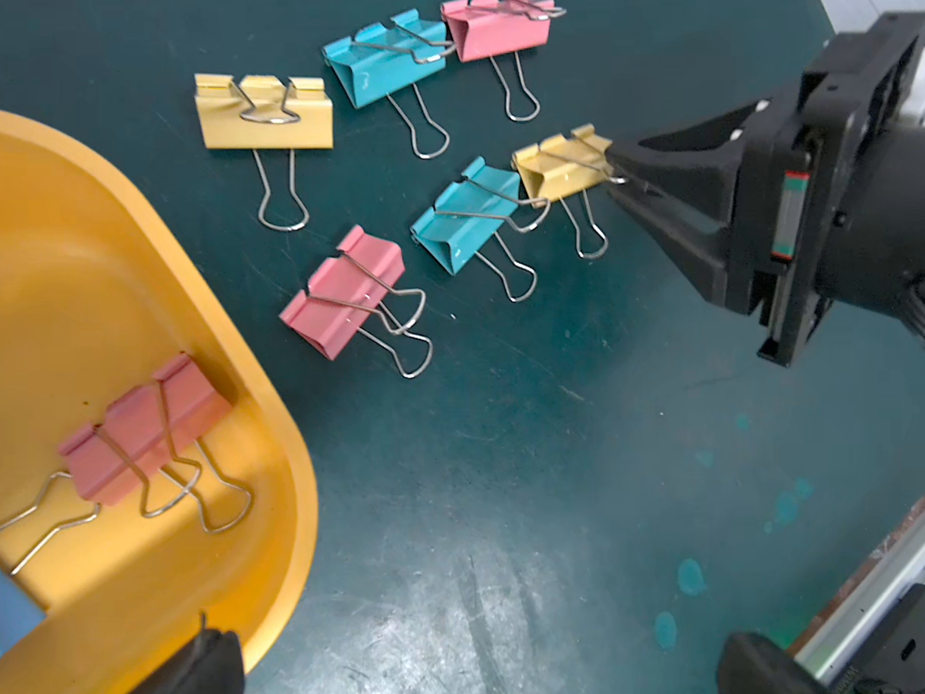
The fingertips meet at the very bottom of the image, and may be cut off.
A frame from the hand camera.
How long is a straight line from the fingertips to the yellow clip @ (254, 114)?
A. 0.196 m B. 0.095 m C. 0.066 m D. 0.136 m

A. 0.196 m

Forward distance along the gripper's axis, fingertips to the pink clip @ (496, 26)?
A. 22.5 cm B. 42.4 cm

A. 22.5 cm

